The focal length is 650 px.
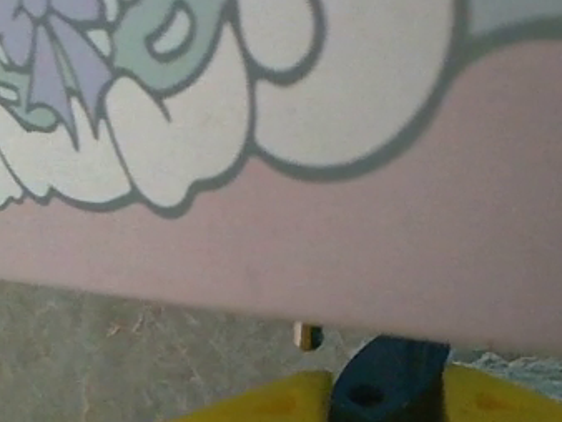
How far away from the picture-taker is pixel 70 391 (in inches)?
12.63

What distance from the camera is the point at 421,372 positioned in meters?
0.09

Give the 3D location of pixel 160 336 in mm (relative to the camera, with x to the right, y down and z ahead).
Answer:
(-40, 43, 237)

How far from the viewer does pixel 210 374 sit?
220mm

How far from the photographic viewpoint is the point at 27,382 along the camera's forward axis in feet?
1.20

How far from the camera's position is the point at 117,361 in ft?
0.89

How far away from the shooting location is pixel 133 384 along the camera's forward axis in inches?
10.49

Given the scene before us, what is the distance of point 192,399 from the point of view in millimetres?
235

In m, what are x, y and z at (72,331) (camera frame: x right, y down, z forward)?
(-0.086, 0.050, 0.295)

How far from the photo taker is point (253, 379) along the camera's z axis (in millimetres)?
202

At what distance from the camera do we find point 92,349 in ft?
0.94
